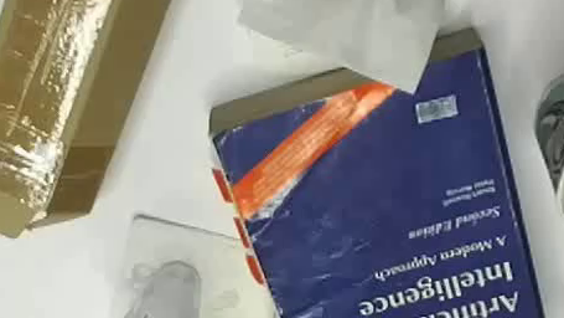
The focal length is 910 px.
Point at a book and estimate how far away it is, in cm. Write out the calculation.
Location: (367, 177)
Edges: (254, 260), (515, 189)
Size in the image = √((515 - 254)² + (260 - 189)²) = 270 px
Physical size ≈ 18.4 cm
Depth = focal length × physical size / size in the image = 910 × 18.4 / 270 = 62.0 cm
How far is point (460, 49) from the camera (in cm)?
57.7
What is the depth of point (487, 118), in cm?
59.1
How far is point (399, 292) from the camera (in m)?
0.656
